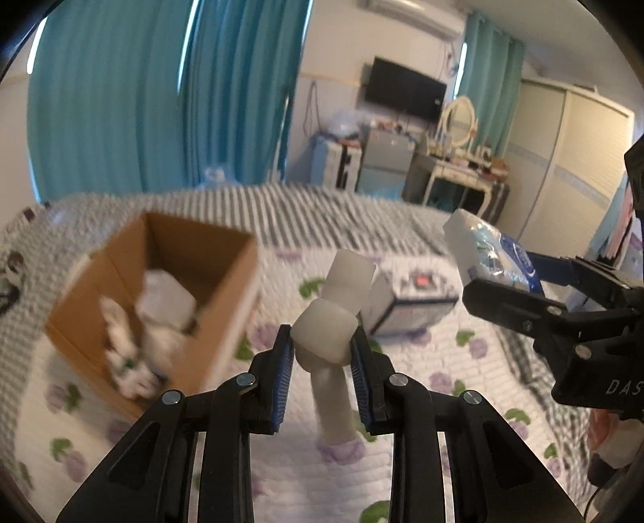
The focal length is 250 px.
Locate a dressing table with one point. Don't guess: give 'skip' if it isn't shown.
(455,169)
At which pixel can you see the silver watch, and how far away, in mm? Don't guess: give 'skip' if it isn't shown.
skip
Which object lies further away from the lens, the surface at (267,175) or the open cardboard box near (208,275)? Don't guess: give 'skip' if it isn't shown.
surface at (267,175)
